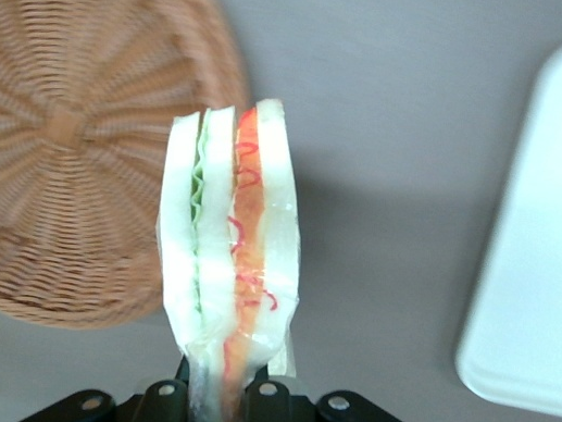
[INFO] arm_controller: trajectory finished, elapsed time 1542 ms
- What's the range from the camera to the sandwich near [229, 245] (millimetres)?
- 128 mm
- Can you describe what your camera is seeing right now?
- A wrapped white-bread sandwich with green and orange-red fillings is at the gripper in front of a grey surface, with a round woven wicker item on the left and a white object with rounded corners on the right.
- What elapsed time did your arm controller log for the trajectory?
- 1542 ms
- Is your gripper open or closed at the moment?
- It looks closed around the bottom of the wrapped item.
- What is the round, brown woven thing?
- A wicker basket or tray
